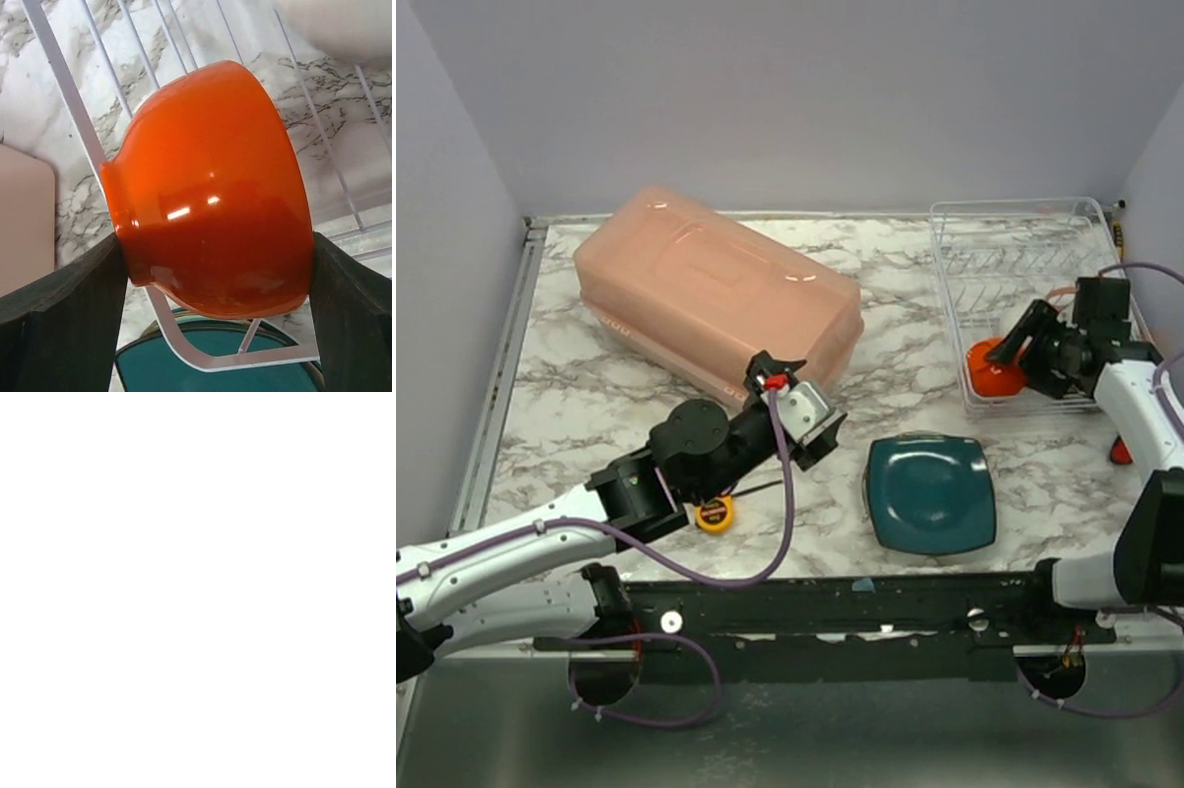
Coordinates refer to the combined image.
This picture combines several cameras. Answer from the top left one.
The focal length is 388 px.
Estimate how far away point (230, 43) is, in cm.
26.2
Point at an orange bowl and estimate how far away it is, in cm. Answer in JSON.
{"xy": [209, 188], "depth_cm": 11.9}
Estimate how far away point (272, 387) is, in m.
0.270
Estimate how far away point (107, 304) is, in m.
0.110
